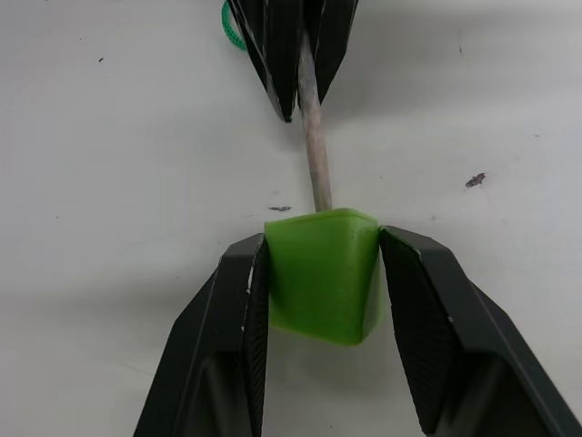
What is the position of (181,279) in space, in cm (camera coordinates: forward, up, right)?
(10.4, -1.9, -3.2)

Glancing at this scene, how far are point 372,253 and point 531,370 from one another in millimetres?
42

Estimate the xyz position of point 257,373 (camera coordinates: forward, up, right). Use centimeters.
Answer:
(7.0, -3.1, -0.7)

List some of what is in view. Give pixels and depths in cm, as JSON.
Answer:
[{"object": "light green block", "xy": [320, 274], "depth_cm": 8.5}]

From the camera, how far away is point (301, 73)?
8.8 centimetres

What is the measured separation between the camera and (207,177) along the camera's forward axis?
4.33 inches

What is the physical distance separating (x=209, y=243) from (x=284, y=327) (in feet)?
0.11

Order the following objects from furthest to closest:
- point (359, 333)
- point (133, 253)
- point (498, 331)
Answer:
point (133, 253)
point (359, 333)
point (498, 331)

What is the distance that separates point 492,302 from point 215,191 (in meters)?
0.08

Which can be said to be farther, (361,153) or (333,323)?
(361,153)

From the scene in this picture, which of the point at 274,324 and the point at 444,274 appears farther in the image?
the point at 274,324

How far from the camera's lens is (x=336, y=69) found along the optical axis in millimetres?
89

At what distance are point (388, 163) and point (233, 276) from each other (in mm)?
64

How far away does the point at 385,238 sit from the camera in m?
0.09

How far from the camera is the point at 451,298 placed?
6.2 cm

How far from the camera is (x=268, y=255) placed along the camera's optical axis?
92 millimetres

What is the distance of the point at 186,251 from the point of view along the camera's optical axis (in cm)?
10.5

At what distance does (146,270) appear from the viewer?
0.10 metres
